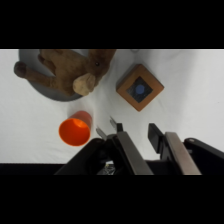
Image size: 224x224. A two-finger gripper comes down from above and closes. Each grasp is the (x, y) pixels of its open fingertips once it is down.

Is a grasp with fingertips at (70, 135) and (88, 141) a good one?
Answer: No

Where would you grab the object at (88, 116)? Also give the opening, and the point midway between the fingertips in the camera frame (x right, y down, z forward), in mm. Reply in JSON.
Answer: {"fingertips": [[63, 119], [91, 135]], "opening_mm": 90, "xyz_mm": [-96, 40, 335]}

